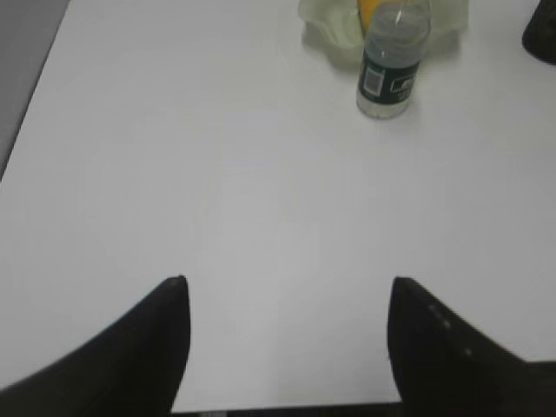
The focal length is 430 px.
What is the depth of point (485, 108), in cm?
47.8
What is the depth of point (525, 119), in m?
0.467
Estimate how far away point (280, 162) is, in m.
0.451
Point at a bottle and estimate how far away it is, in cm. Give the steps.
Location: (398, 32)
Endpoints: (364, 47), (417, 63)
Span in pixels = sqrt((417 - 364)**2 + (63 - 47)**2) = 55 px
Physical span ~ 5.3 cm
Depth = focal length * physical span / span in pixels = 430 * 5.3 / 55 = 41.4 cm
